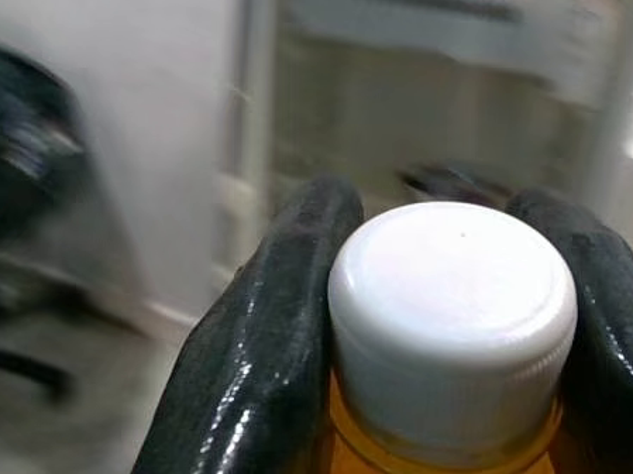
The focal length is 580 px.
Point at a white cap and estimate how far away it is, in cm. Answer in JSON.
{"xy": [451, 323], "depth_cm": 5.8}
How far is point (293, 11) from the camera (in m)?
0.742
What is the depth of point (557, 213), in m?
0.078
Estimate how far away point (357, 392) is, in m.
0.061
